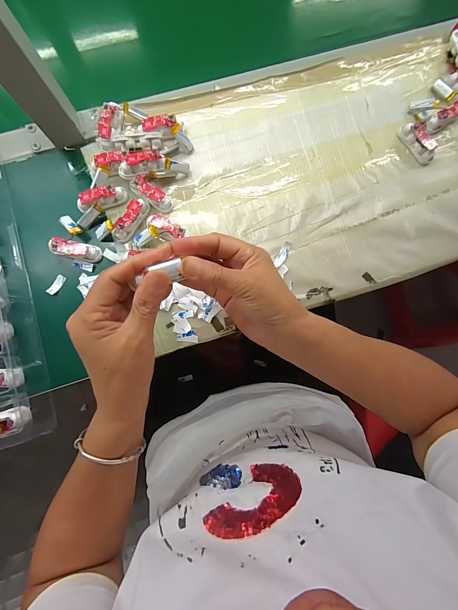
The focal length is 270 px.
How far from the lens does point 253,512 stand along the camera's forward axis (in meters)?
0.238

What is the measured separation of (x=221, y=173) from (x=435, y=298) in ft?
2.838

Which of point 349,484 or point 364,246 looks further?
point 364,246

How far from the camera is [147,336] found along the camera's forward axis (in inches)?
8.22

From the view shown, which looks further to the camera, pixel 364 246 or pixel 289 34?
pixel 289 34

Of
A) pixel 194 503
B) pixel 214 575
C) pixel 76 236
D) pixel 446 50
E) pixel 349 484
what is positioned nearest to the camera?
pixel 214 575

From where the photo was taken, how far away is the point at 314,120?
375 mm

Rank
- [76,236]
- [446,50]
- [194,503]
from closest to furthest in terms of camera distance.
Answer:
[194,503] → [76,236] → [446,50]

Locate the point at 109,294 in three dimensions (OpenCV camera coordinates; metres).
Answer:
(-0.093, -0.008, 0.207)

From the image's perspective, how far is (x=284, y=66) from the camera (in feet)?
1.271

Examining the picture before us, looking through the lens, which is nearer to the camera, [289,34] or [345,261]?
[345,261]

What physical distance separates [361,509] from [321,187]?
35.8 centimetres

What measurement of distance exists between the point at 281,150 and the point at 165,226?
0.638 ft

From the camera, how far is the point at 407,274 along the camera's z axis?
0.367 meters

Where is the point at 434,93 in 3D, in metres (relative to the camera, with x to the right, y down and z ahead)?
(0.298, -0.306, 0.388)

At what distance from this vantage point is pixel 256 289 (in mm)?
225

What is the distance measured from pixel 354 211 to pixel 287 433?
0.310 meters

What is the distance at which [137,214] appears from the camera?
1.102ft

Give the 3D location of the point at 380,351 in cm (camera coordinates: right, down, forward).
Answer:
(15.1, 4.7, 26.7)

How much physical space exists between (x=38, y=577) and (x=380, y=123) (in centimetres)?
65.3

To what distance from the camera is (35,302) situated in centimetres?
33.2

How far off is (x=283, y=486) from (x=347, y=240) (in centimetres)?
29.9

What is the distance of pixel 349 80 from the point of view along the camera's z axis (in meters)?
0.382
